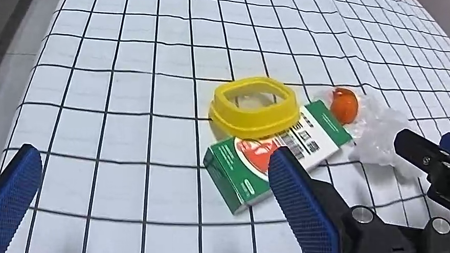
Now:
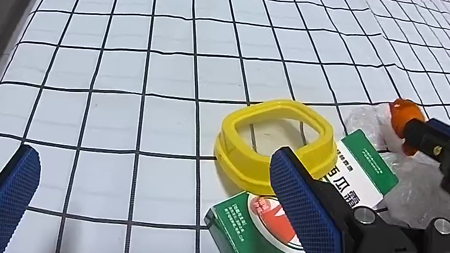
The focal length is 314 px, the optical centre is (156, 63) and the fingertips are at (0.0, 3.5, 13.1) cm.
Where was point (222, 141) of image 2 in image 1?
[214, 103]
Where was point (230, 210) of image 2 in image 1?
[222, 149]
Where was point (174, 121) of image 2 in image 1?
[178, 93]
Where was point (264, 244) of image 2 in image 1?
[247, 172]
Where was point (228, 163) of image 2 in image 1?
[219, 118]
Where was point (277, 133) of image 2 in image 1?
[255, 98]
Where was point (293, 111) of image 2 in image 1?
[268, 84]
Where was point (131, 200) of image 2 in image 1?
[148, 147]
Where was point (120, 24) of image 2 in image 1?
[131, 21]
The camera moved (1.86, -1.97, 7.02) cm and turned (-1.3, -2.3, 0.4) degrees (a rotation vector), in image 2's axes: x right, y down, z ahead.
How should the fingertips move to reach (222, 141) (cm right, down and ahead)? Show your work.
Same point in image 1: (214, 103)
Lens distortion: small
Corrected for the turn = (214, 103) rotated by (1.3, 2.3, -0.4) degrees = (227, 96)
Parallax in y = 96 − 141 = -45 px
Pixels from centre = 96 − 63 = 33 px
Depth = (focal length × move down − pixels from centre × move ahead) ÷ parallax = (314 × (-1.97) − 33 × 7.02) ÷ (-45) = (-618.58 − 231.66) ÷ (-45) = -850.24 ÷ (-45) = 18.9 cm
Right of the camera ≈ 4.1 cm
Down from the camera ≈ 4.8 cm
From the fingertips = (right, down, depth) − fingertips = (4.1, 4.8, 18.9) − (0.0, 3.5, 13.1) = (4.1, 1.3, 5.8) cm
If I closed now, would that point be between the fingertips? no
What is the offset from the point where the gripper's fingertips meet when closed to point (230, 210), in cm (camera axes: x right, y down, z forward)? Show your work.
Same point in image 1: (222, 149)
Lens distortion: too large to triangulate
Estimated depth ≈ 14.4 cm
Right of the camera ≈ 3.8 cm
Down from the camera ≈ 7.5 cm
From the fingertips = (right, down, depth) − fingertips = (3.8, 7.5, 14.4) − (0.0, 3.5, 13.1) = (3.8, 4.0, 1.3) cm
If I closed now, would that point be between the fingertips? no
